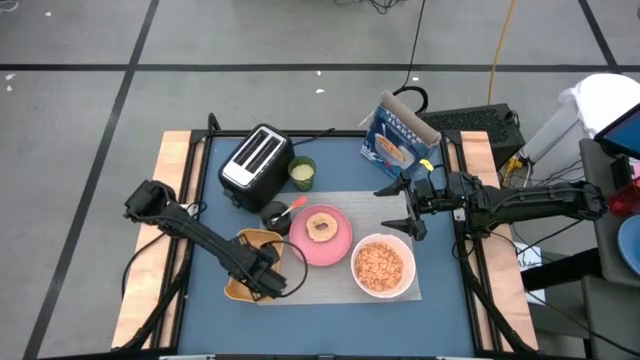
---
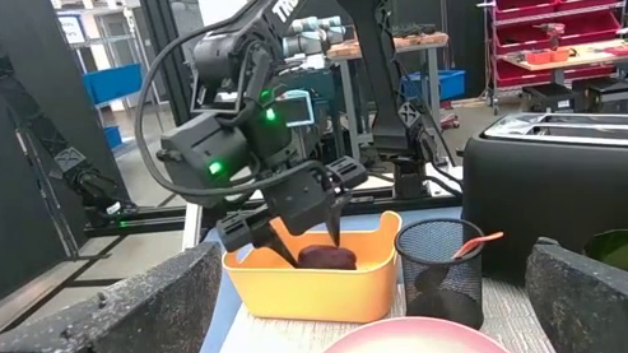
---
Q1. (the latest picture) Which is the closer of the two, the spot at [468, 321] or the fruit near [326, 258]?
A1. The spot at [468, 321].

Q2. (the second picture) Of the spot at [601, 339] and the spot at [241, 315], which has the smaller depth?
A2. The spot at [601, 339].

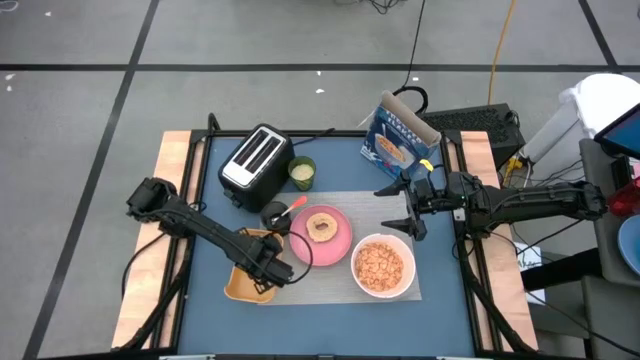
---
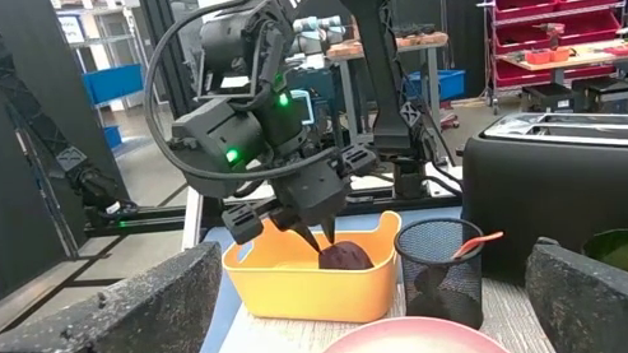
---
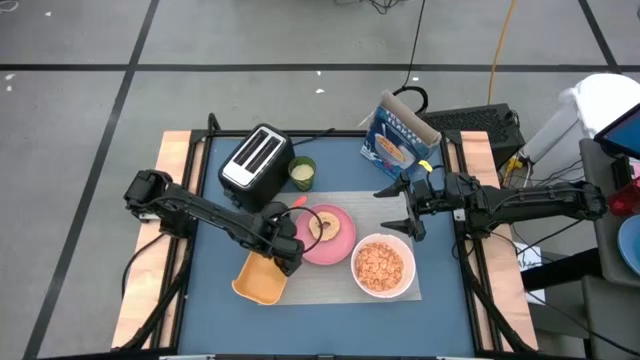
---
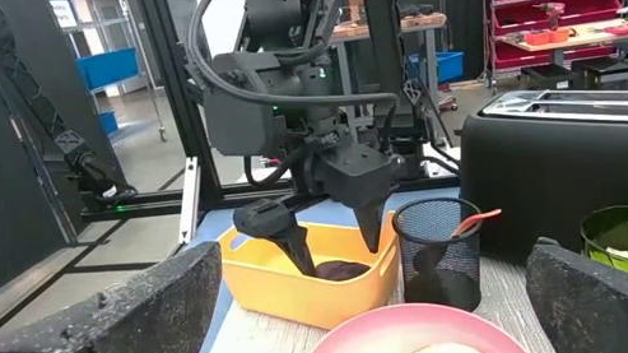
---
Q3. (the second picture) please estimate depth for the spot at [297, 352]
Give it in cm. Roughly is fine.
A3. 42 centimeters.

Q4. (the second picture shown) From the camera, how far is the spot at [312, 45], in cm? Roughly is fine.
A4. 270 centimeters.

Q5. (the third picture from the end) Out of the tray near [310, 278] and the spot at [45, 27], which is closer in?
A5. The tray near [310, 278].

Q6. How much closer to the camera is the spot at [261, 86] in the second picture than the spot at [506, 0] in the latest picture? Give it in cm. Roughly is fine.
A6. 307 centimeters.

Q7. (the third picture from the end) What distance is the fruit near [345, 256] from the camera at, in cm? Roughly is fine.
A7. 47 centimeters.

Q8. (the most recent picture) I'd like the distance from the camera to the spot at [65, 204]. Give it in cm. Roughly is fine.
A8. 262 centimeters.

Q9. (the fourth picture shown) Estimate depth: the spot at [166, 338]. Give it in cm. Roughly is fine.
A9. 8 centimeters.

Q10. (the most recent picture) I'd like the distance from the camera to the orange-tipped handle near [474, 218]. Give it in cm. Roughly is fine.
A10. 33 centimeters.

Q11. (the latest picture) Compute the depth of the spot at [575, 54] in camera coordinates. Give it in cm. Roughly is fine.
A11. 280 centimeters.

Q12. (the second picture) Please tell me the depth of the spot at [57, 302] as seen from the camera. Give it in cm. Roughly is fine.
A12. 223 centimeters.

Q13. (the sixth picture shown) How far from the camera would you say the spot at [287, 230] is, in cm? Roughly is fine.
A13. 38 centimeters.

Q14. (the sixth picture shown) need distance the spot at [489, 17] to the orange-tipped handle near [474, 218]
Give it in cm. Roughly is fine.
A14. 376 centimeters.

